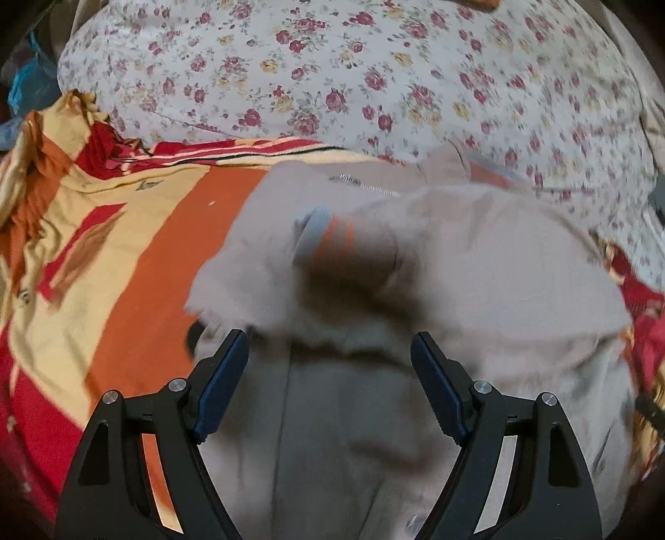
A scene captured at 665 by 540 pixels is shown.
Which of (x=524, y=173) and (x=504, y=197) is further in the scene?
(x=524, y=173)

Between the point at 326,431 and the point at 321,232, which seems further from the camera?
the point at 321,232

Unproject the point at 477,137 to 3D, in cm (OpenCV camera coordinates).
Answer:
(20.2, -18.5, 27.0)

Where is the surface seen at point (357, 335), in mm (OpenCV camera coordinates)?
(15, 33, 133)

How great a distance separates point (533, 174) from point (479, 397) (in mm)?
395

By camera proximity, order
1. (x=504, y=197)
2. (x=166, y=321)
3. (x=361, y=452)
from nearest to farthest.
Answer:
(x=361, y=452) → (x=166, y=321) → (x=504, y=197)

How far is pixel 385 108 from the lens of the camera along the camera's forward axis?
270mm

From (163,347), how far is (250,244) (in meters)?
0.091

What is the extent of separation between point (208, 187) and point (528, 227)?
323mm

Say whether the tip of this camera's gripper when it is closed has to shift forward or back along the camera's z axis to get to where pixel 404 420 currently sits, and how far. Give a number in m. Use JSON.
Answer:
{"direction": "back", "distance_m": 0.020}

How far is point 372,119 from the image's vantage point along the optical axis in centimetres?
27.8

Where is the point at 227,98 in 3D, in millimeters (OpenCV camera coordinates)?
(-140, -240, 270)

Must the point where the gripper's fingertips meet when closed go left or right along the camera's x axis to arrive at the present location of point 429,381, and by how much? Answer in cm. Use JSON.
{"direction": "right", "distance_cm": 3.9}

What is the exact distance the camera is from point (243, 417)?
10.3cm

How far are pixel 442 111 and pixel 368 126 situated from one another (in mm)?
105

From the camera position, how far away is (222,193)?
24.3cm

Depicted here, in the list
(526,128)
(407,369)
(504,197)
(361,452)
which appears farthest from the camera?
(526,128)

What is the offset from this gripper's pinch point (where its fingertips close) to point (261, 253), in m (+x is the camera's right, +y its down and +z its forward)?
(-0.041, -0.047, 0.020)

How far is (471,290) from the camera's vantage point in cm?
14.1

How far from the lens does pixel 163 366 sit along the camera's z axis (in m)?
0.130

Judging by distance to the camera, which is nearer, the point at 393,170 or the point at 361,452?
the point at 361,452

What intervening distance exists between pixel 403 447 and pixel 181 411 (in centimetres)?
10.3

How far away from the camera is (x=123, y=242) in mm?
179

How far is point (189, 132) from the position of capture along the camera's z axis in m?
0.294

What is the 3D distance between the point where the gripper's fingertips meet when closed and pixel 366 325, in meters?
0.022

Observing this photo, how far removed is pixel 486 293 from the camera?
13.9cm

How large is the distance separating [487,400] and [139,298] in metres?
0.215
